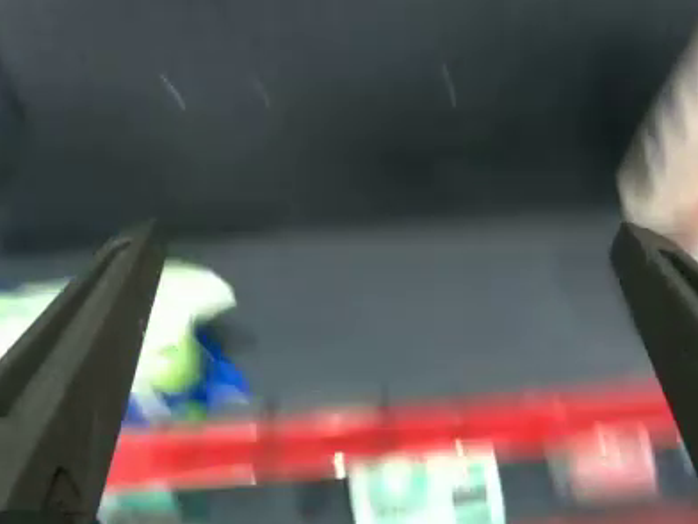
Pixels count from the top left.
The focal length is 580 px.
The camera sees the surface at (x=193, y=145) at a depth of 48.7 cm.
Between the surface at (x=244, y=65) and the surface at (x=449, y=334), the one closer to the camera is the surface at (x=449, y=334).
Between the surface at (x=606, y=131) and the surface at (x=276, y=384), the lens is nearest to the surface at (x=276, y=384).
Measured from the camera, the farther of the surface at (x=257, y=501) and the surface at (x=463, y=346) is the surface at (x=257, y=501).
